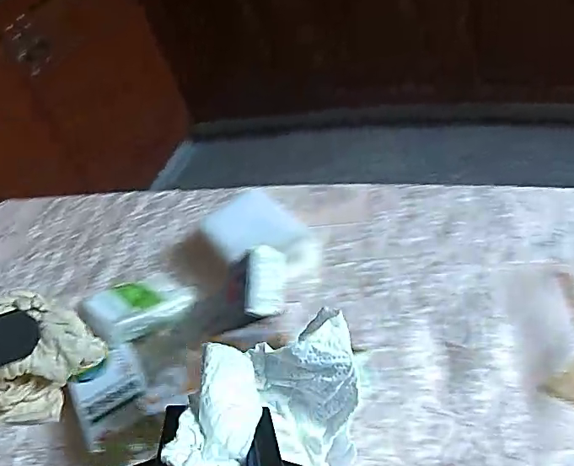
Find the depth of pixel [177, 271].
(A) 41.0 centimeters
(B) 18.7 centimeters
(A)
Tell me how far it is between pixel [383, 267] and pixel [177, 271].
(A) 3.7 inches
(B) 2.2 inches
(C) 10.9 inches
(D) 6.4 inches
(D)
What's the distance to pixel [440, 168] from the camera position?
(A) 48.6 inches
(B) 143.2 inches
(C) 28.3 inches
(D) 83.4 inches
(A)
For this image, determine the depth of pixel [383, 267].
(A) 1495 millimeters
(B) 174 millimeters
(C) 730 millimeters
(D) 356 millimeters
(D)
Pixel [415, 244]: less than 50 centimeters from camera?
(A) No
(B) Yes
(B)
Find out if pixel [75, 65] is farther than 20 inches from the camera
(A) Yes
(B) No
(A)
